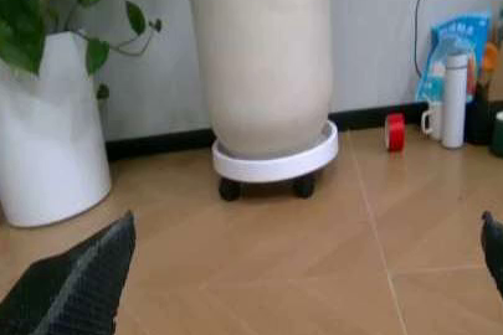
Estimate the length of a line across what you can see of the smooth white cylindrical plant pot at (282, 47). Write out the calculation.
True span ≈ 36.4 cm
Edges: (199, 58), (330, 42)
Span in the image = √((330 - 199)² + (58 - 42)²) = 132 px
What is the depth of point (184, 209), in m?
1.24
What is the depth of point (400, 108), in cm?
156.1
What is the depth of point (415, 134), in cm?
147.1
